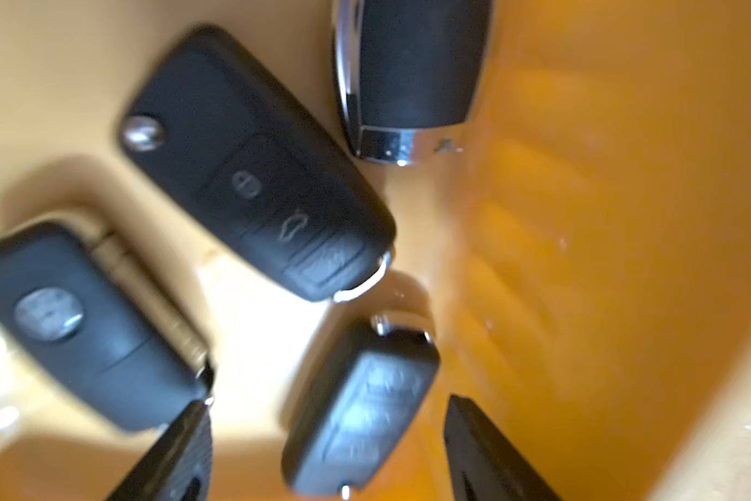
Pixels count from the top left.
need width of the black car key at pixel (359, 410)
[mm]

Edge to edge, the black car key at pixel (359, 410) spans 36 millimetres.

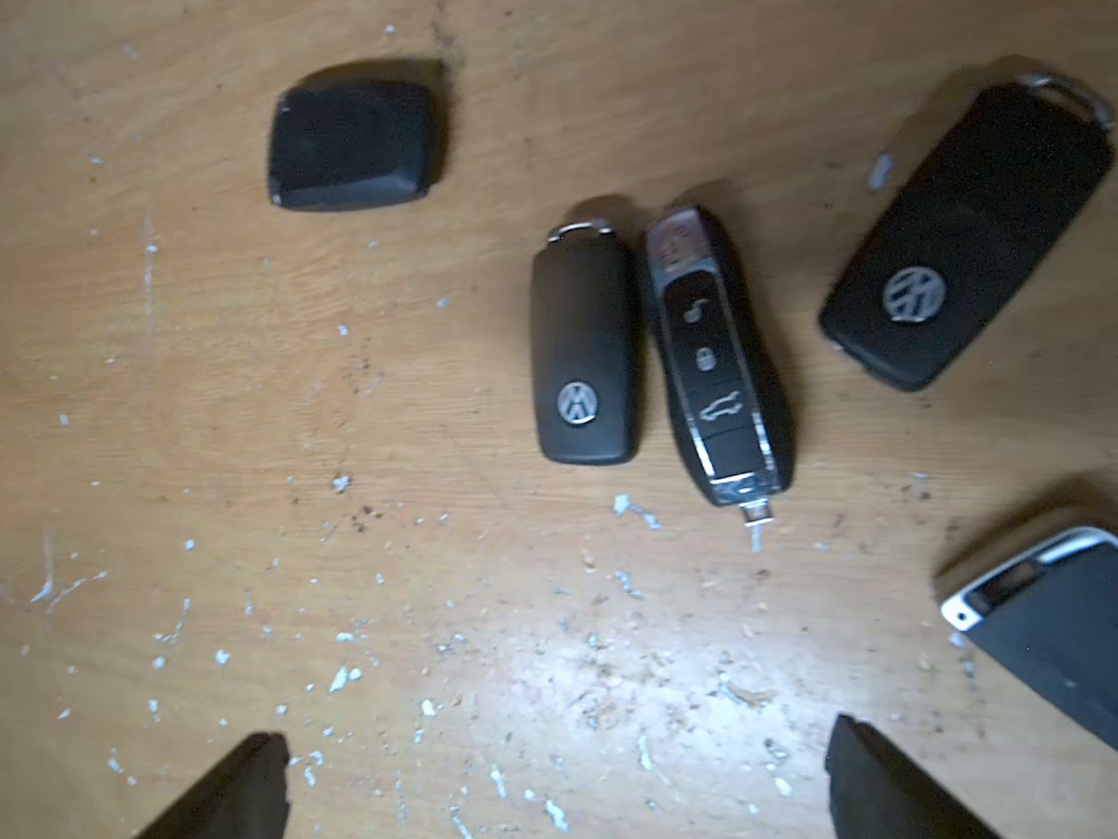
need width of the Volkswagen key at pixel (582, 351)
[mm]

Edge to edge, the Volkswagen key at pixel (582, 351) spans 34 millimetres.

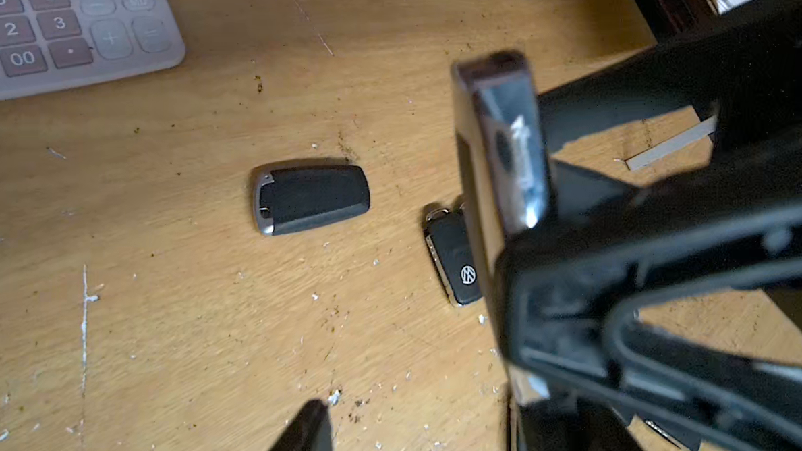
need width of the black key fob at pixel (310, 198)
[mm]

Edge to edge, the black key fob at pixel (310, 198) spans 44 millimetres.

